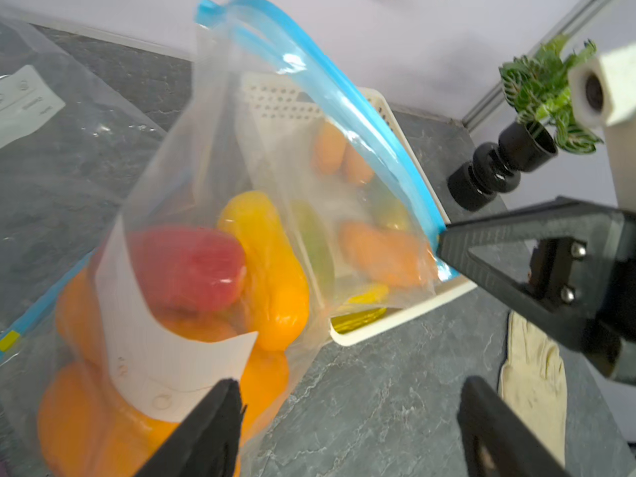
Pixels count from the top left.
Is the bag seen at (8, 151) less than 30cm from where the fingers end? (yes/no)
no

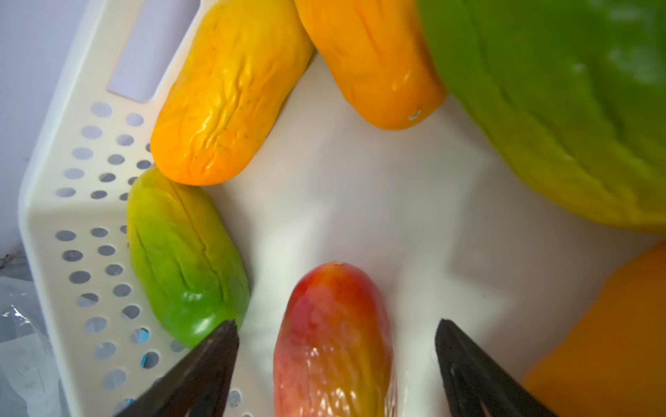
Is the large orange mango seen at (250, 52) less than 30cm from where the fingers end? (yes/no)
yes

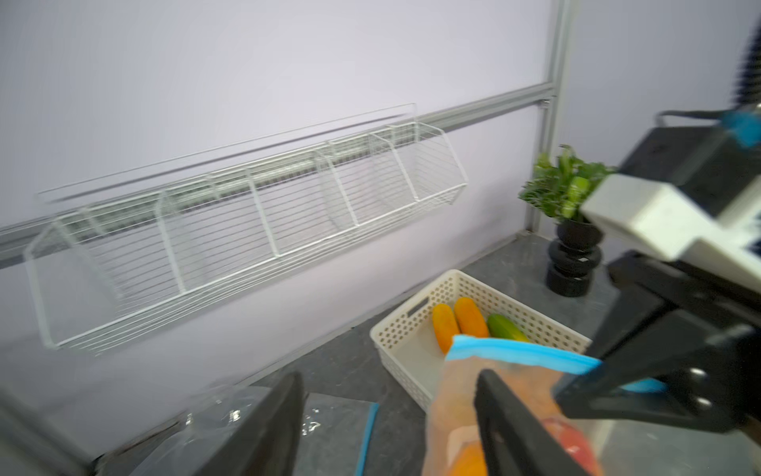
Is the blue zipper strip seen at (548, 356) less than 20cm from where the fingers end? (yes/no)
yes

